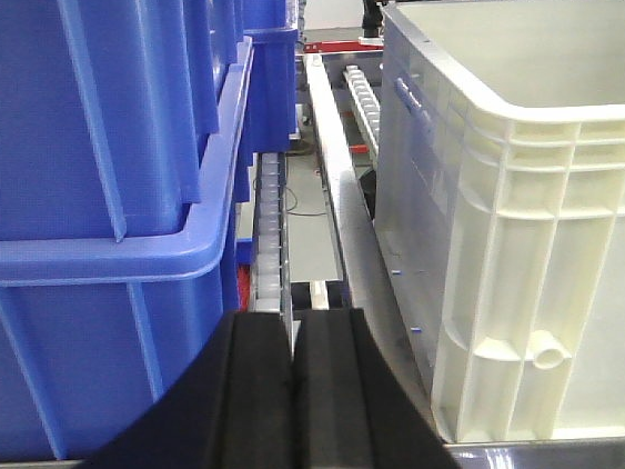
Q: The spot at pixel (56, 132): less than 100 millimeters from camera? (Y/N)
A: N
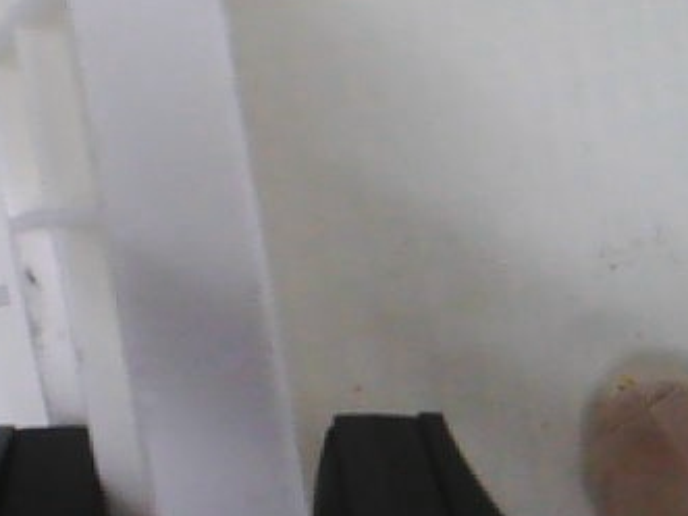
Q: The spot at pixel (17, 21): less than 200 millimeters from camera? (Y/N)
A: Y
